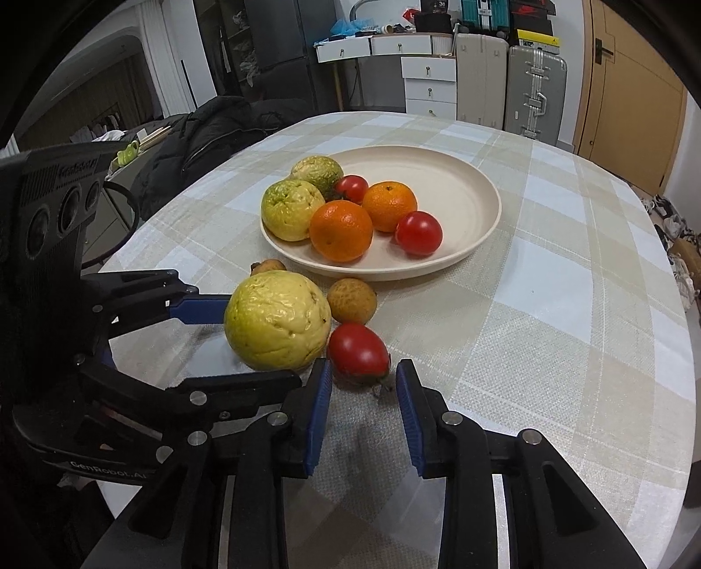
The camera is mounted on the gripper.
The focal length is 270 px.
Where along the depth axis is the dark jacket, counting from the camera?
59.2 cm

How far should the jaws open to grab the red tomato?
3.0 cm

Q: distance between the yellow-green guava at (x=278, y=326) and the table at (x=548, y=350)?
15.1 cm

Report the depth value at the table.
13.3 cm

